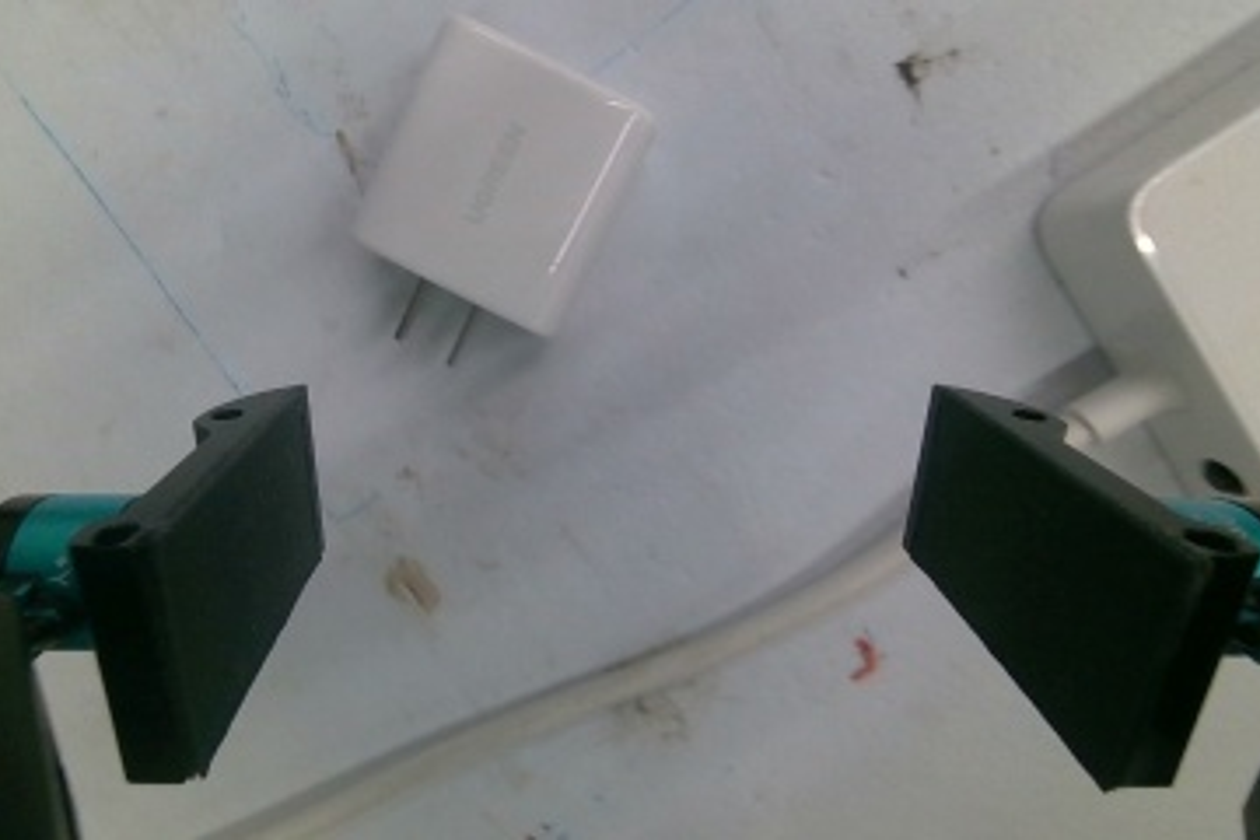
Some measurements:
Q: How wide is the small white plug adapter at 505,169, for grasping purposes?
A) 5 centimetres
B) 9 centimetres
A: A
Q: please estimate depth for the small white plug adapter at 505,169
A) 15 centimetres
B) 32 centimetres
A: A
